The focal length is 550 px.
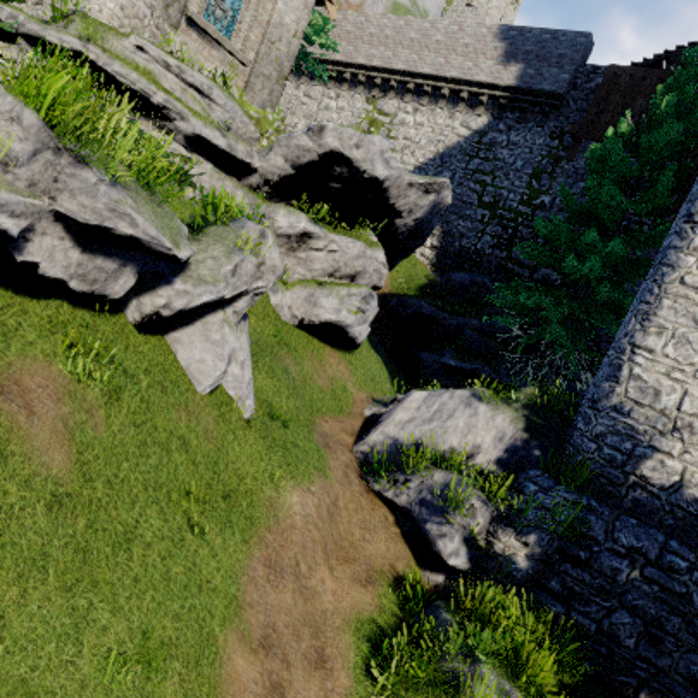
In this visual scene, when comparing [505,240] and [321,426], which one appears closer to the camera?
[321,426]

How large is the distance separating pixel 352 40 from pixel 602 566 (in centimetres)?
2913

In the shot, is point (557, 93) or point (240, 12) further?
point (557, 93)

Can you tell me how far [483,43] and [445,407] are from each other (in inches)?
840

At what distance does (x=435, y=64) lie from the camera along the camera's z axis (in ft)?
90.8

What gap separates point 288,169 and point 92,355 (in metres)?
9.95

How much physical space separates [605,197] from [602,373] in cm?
829

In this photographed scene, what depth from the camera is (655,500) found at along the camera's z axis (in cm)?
965

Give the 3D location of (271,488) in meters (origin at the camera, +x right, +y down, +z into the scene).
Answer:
(-1.28, 2.31, 8.80)

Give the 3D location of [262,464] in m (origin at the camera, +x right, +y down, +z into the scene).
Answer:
(-1.46, 1.97, 9.07)

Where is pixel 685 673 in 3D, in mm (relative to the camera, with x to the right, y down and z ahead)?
(5274, 5127, 8491)

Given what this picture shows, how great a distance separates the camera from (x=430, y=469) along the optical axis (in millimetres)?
10671

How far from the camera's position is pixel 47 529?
5444 millimetres

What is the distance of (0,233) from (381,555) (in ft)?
25.5

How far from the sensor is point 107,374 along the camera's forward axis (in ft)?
23.2

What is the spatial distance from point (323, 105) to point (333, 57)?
237 cm

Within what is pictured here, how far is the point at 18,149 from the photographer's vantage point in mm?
5908

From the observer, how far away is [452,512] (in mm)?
9962

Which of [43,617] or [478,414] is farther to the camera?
[478,414]

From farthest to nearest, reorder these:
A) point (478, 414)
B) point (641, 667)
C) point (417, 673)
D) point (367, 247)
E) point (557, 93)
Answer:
point (557, 93) → point (367, 247) → point (478, 414) → point (641, 667) → point (417, 673)

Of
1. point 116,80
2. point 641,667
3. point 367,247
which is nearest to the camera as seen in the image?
point 641,667

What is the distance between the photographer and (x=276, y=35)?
1759 centimetres

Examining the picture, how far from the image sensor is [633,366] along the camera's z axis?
10155mm
